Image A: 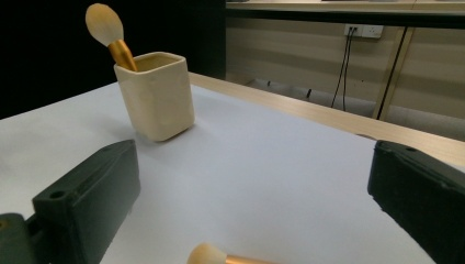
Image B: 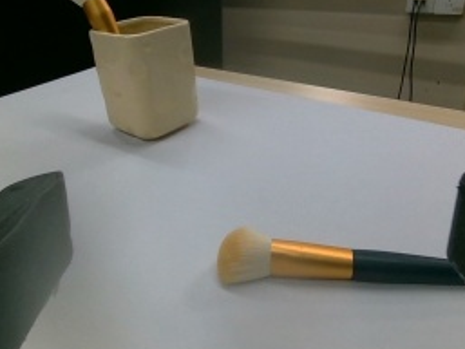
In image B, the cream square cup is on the left.
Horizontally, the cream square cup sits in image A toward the left.
